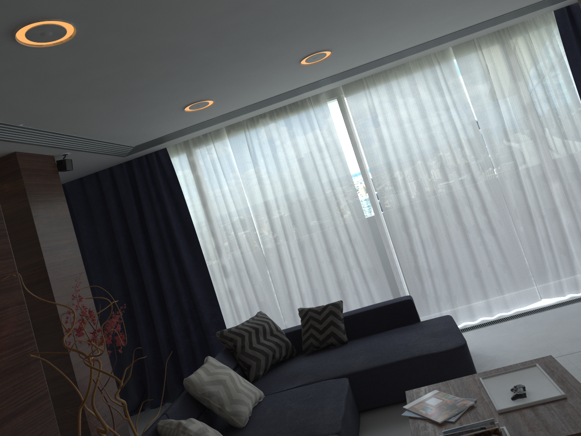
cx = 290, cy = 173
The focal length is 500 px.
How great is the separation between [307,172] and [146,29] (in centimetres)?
285

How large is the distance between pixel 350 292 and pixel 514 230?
166cm

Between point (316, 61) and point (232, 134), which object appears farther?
point (232, 134)

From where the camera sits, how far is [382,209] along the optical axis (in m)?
4.91

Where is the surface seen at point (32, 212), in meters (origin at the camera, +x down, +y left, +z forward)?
(0.29, 1.93, 3.74)

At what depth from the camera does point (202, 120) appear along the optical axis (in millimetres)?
4628

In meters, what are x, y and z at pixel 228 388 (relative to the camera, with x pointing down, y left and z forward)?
(1.37, 0.40, 3.19)

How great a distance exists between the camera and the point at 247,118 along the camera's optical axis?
5.24 m

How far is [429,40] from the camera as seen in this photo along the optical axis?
4311 millimetres

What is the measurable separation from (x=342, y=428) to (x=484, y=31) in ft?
11.8

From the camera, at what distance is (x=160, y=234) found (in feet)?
17.3

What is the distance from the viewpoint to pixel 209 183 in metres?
5.30

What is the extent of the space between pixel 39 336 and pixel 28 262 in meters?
0.55

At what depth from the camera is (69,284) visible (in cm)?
389

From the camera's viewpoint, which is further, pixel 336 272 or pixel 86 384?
pixel 336 272

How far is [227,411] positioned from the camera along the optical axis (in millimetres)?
3073

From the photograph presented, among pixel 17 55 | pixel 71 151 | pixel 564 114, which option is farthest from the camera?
pixel 564 114

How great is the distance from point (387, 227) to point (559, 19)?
8.33 ft

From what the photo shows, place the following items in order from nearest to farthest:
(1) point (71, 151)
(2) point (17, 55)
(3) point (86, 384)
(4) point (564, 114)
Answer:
(2) point (17, 55)
(3) point (86, 384)
(1) point (71, 151)
(4) point (564, 114)

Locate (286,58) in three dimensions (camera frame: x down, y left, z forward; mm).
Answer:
(-825, 26, 3597)

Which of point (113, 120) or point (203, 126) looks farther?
point (203, 126)

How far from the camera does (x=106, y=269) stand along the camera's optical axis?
212 inches

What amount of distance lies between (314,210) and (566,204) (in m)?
2.34
